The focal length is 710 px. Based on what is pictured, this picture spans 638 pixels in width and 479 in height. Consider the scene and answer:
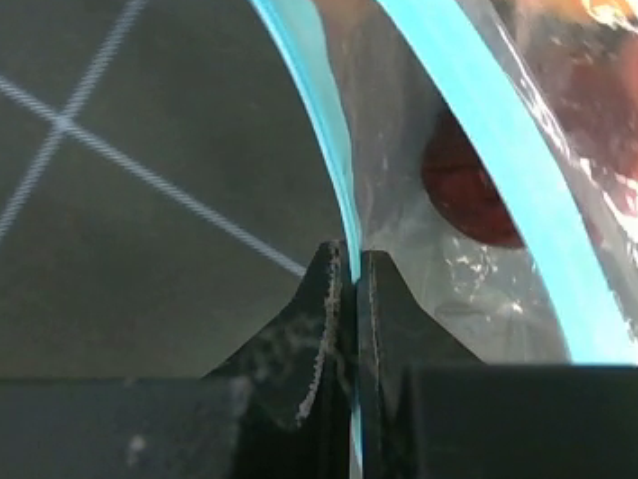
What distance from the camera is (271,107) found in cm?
21.9

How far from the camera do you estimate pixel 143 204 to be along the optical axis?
0.227 m

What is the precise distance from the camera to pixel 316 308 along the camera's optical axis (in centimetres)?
10.6

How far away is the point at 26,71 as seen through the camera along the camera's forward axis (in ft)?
0.721

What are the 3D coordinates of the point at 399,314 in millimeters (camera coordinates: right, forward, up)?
(12, 103, -11)

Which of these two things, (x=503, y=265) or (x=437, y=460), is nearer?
(x=437, y=460)

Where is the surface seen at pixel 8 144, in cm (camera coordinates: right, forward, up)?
(-9.6, 22.5, 3.0)

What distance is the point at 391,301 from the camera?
109 mm

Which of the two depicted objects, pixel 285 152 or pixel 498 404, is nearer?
pixel 498 404

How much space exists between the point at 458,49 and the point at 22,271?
183mm

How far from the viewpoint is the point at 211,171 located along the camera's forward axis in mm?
224

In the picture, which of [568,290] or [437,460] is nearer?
[437,460]

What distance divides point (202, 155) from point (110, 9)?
5.2 cm

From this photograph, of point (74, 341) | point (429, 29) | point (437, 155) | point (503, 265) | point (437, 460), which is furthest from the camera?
point (74, 341)

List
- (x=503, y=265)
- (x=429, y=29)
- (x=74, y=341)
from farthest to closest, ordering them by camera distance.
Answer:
(x=74, y=341) → (x=503, y=265) → (x=429, y=29)

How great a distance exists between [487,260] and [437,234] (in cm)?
1.8

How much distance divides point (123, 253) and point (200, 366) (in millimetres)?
44

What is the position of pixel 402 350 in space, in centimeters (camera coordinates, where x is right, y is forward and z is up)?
(1.1, 8.9, -1.4)

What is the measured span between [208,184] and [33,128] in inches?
2.22

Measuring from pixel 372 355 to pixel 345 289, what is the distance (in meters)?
0.029

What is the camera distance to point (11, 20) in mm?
217

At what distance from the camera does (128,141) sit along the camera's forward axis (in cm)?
22.3

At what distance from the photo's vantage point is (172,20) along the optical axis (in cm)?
21.5
